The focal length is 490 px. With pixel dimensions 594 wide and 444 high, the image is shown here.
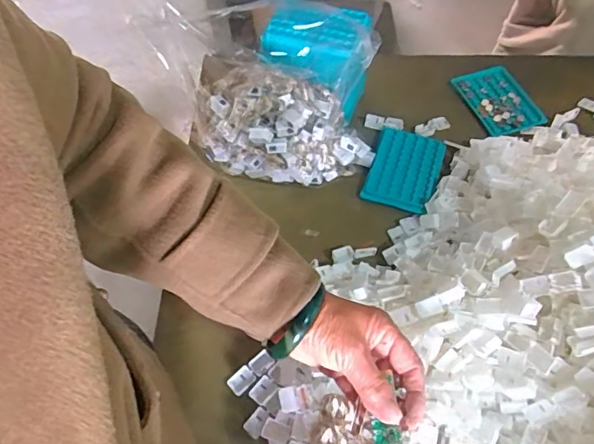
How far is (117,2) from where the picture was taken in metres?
1.075

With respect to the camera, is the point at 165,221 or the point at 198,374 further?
the point at 198,374

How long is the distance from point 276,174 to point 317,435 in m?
0.346

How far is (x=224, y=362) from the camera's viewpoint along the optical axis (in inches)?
21.52

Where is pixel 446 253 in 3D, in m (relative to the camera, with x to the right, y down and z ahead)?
(0.174, 0.037, 0.572)

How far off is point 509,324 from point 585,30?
3.799 feet

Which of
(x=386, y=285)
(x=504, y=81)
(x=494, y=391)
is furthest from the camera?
(x=504, y=81)

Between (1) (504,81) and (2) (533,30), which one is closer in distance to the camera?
(1) (504,81)

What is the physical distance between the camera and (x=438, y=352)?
48.0cm

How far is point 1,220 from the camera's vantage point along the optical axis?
0.155m

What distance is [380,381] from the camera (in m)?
0.357

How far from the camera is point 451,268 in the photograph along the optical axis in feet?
1.755

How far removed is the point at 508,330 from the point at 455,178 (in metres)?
0.232

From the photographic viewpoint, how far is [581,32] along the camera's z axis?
130.6 cm

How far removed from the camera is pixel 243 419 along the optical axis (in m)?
0.517

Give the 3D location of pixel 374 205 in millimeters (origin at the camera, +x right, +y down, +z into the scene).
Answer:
(102, -22, 651)

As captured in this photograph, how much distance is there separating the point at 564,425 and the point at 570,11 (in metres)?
1.183

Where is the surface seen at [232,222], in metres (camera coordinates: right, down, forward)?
(-0.047, 0.000, 0.356)

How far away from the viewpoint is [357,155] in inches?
26.13

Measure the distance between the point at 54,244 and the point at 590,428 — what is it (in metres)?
0.475

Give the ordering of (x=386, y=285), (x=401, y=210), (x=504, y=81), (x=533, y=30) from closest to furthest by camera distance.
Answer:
1. (x=386, y=285)
2. (x=401, y=210)
3. (x=504, y=81)
4. (x=533, y=30)

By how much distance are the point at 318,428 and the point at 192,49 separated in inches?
16.64

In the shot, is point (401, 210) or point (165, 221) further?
point (401, 210)
